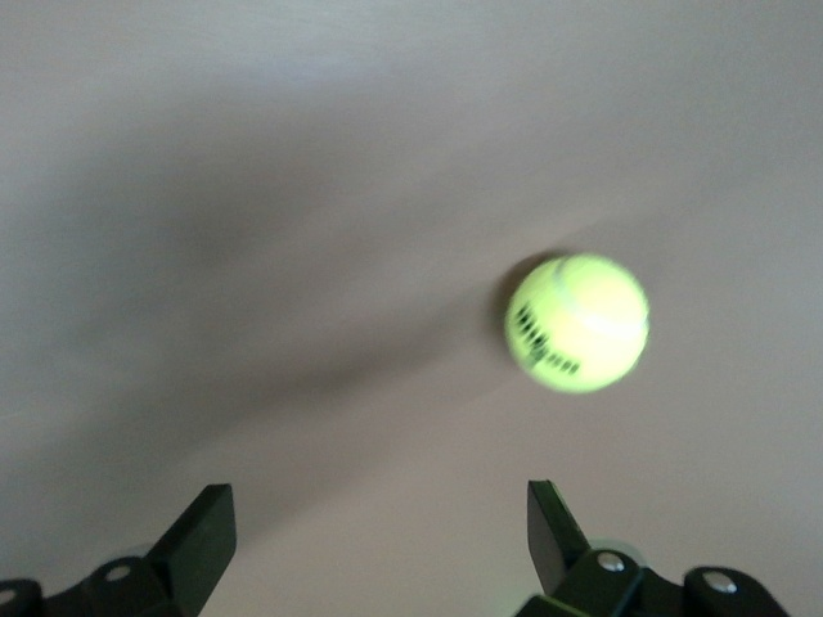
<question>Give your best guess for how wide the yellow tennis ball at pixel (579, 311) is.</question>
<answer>6.6 cm.</answer>
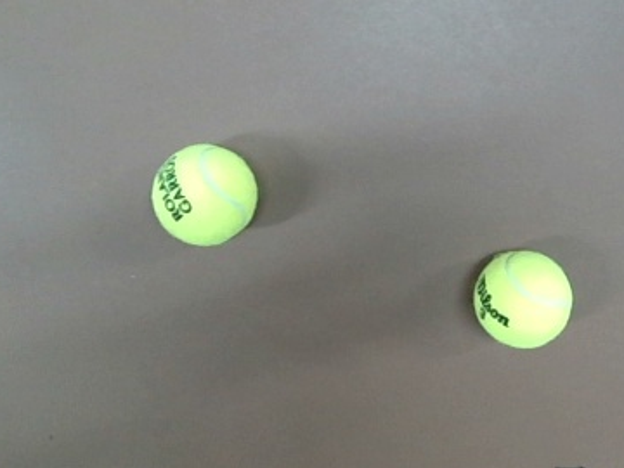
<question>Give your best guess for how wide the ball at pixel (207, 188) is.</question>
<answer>6.7 cm.</answer>
